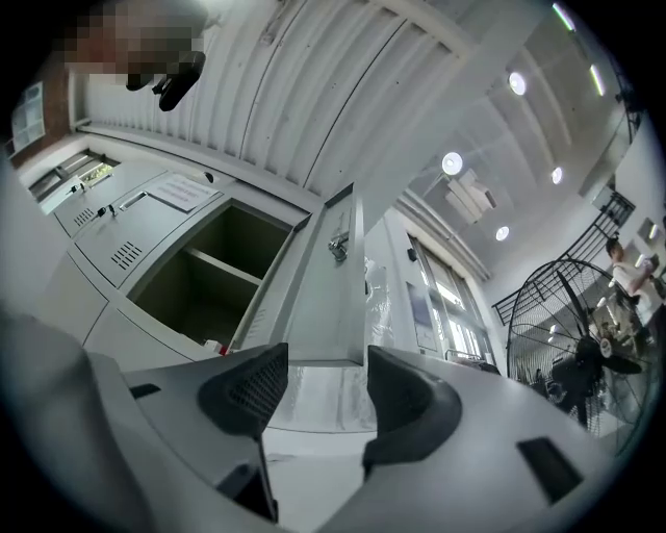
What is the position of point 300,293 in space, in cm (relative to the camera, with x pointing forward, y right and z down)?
(17.7, -3.5, 2.7)

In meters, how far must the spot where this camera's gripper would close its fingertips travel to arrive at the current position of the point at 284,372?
0.03

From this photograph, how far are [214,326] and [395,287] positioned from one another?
1359 mm

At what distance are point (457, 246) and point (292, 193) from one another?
4623mm

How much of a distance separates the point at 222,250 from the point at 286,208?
878 mm

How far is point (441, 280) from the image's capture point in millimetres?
3133

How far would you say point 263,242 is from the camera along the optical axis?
1.798 feet

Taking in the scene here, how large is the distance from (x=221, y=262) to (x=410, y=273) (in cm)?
180.1

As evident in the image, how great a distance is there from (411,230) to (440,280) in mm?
1356

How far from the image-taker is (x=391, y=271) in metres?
1.51

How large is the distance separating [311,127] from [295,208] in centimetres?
71.9

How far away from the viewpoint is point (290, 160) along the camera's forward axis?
1240mm

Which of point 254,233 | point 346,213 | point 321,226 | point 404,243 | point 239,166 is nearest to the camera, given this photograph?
point 346,213

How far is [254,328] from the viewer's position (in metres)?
0.20

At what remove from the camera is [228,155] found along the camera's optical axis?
3.885 feet

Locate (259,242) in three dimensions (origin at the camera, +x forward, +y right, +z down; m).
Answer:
(0.549, -0.263, -0.101)

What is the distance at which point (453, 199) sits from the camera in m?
3.21

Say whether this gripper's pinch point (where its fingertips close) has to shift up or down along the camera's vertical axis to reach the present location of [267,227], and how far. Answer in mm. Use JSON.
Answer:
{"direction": "up", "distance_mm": 197}

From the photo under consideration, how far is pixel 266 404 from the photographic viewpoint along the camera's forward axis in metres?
0.07

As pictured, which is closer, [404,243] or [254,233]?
[254,233]

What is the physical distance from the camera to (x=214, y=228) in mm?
449

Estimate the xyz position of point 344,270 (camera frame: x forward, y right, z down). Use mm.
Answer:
(146, 14, 1)

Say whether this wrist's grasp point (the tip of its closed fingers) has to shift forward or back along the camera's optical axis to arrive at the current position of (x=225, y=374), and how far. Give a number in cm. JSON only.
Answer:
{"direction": "back", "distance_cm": 5.9}

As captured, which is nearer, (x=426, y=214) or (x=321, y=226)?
(x=321, y=226)

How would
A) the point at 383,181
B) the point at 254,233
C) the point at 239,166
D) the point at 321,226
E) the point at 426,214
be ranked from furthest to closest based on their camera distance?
the point at 426,214 → the point at 239,166 → the point at 383,181 → the point at 254,233 → the point at 321,226

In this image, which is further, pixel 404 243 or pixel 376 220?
pixel 404 243

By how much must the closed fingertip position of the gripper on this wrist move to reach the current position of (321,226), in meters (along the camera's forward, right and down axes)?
(0.195, -0.012, -0.137)
